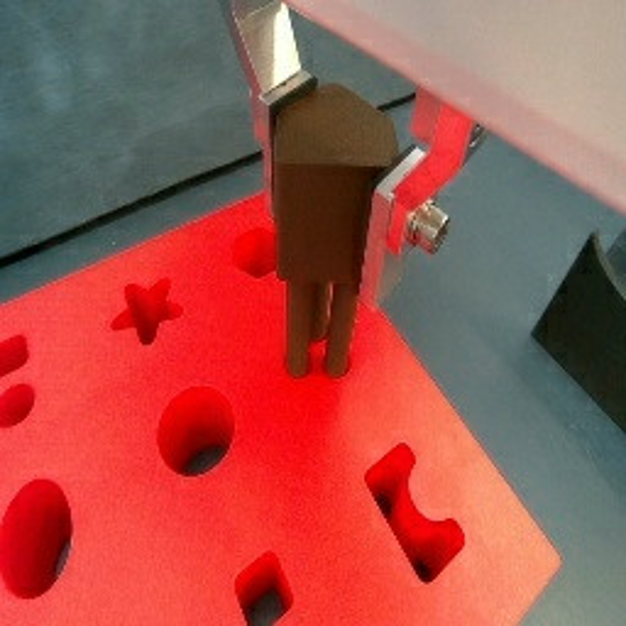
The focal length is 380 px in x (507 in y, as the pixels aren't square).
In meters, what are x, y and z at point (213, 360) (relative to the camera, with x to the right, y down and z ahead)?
(-0.047, 0.017, 0.198)

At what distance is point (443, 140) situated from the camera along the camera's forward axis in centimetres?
9.4

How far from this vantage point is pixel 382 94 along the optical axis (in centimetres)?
43.6

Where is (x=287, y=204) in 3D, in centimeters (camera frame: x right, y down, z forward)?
(-0.6, -2.7, 12.5)

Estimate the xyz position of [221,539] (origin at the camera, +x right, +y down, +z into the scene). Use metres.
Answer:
(-0.035, 0.069, 0.156)

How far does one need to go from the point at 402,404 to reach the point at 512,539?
0.06 m

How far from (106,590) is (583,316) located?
11.29 inches

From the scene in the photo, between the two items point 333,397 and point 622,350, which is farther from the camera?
point 622,350

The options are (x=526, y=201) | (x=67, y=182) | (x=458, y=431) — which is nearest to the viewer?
(x=458, y=431)

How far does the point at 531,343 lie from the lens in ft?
0.92

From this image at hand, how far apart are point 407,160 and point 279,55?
5.2cm

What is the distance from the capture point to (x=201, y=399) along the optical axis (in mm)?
195

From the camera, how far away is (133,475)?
0.17m

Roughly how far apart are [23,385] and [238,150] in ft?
0.79

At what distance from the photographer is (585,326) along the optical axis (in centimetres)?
24.7

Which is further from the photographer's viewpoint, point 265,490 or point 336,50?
point 336,50

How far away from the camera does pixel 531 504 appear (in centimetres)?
22.0

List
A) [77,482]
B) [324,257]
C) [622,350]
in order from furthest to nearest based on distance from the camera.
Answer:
[622,350] → [77,482] → [324,257]

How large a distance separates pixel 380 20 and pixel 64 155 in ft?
1.01

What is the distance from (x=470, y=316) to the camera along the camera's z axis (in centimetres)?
28.9

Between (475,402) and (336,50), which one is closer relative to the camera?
(475,402)

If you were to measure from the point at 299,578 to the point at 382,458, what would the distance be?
0.181 ft

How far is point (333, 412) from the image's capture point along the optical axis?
0.19 metres
